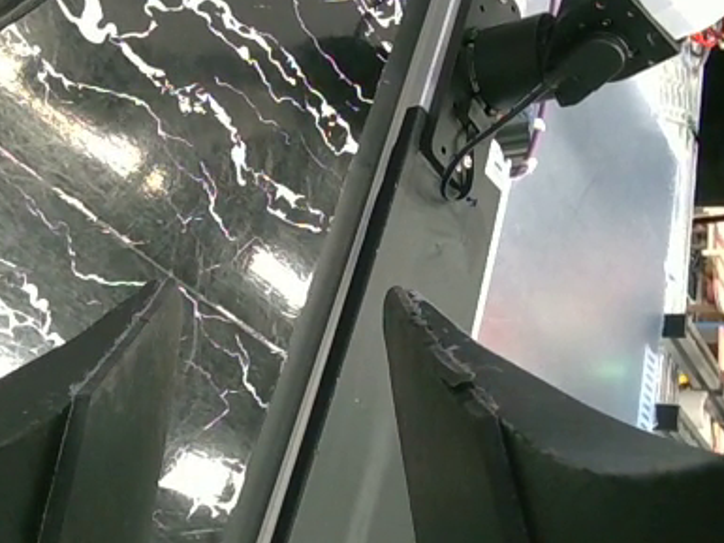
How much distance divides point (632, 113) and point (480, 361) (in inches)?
32.63

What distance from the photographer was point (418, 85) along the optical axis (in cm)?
51.5

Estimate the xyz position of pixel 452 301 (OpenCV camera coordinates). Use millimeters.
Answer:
(62, 20, 525)

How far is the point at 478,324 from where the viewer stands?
552 millimetres

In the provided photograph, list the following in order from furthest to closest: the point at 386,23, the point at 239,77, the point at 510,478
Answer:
the point at 386,23
the point at 239,77
the point at 510,478

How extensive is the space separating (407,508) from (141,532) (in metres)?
0.37

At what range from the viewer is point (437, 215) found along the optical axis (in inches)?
20.32

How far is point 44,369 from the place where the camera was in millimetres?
95

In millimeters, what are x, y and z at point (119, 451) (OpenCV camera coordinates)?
(-34, 25, 102)

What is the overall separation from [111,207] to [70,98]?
0.05 m

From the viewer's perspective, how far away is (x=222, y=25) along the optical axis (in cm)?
36.9

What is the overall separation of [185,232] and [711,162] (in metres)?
1.45

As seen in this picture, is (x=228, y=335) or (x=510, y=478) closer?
(x=510, y=478)

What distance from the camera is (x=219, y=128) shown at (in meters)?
0.36

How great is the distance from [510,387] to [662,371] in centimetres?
83.7

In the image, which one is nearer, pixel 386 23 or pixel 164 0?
pixel 164 0

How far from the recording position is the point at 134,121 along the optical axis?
32.3 cm

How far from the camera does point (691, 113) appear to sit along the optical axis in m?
1.05

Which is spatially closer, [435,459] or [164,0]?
[435,459]

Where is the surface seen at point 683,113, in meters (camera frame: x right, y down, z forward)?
(0.435, -0.216, 1.021)

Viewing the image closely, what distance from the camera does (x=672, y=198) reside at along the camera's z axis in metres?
0.95

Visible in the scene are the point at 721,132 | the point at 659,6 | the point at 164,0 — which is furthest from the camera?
the point at 721,132

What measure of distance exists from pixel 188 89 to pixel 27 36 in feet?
0.28
